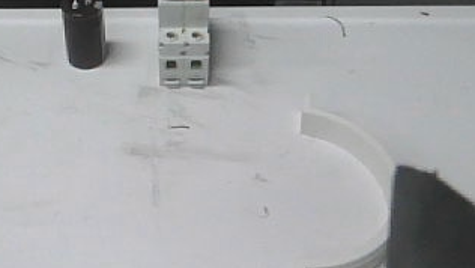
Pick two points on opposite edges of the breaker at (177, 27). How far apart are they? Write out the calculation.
True size ≈ 3.3 cm
Opposite edges: (160, 27), (208, 27)
Size in pixels = 208 - 160 = 48 px
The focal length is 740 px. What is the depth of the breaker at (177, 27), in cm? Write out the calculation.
Distance = focal length · true size / size in pixels = 740 · 3.3 / 48 = 50.9 cm
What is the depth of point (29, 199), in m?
0.46
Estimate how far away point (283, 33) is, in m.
0.58
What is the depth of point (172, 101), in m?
0.52
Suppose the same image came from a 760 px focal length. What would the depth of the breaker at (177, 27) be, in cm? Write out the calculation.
Distance = focal length · true size / size in pixels = 760 · 3.3 / 48 = 52.2 cm
